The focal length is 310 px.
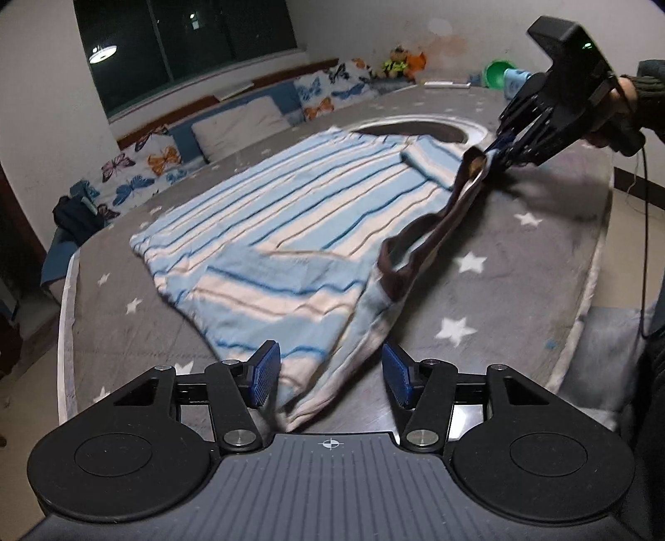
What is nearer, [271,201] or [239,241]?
[239,241]

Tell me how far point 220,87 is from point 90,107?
47.95 inches

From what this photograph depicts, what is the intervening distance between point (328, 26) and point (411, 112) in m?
2.516

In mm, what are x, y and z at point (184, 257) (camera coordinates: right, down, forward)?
(-153, -18, 303)

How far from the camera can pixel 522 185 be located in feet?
0.947

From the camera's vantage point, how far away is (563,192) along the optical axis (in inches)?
10.36

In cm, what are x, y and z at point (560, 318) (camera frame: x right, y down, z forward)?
(14.7, 2.8, 15.7)

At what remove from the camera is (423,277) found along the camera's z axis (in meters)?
0.217

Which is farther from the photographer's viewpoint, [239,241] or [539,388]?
[239,241]

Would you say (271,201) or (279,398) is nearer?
(279,398)

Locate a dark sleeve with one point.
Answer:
(648, 86)

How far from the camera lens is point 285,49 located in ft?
8.486

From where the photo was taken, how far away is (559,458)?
43mm

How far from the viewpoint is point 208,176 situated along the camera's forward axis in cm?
55.3

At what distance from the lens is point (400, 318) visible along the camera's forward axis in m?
0.192

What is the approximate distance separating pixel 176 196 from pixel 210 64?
2601 mm

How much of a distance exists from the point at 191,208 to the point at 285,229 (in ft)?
0.648

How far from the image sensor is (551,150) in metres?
0.215
